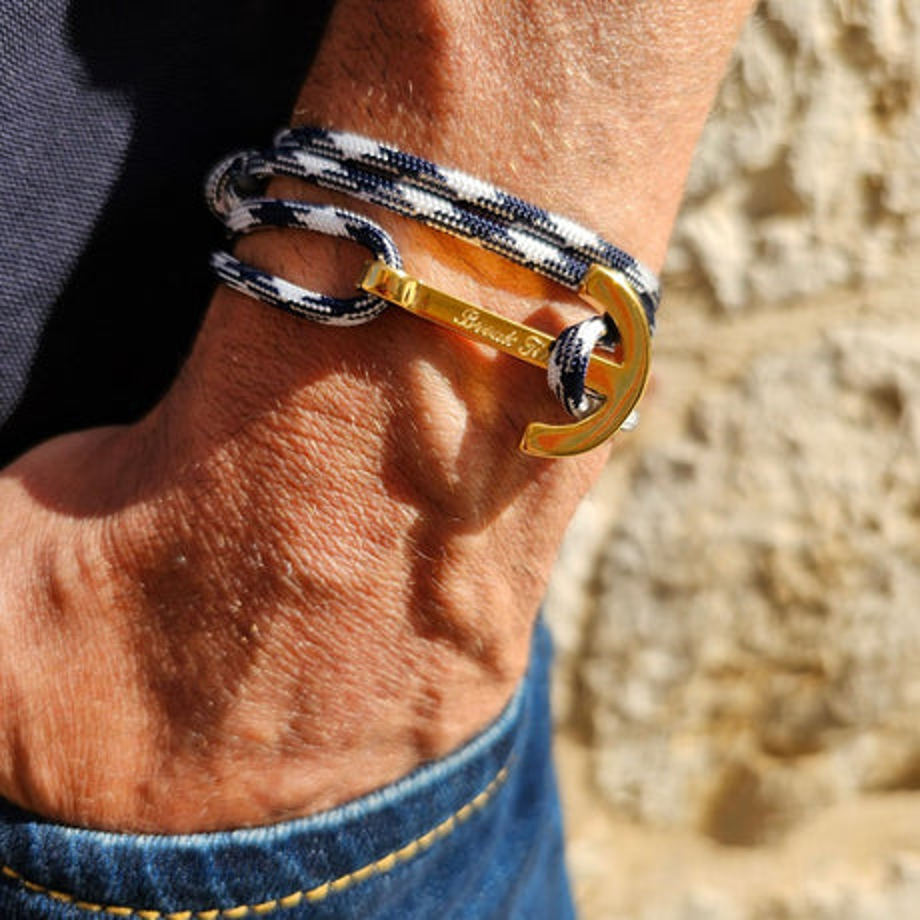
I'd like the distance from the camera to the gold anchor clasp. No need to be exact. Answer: approximately 19 centimetres
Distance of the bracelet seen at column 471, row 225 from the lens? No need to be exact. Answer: approximately 19 centimetres
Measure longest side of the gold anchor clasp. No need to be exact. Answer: approximately 4 centimetres
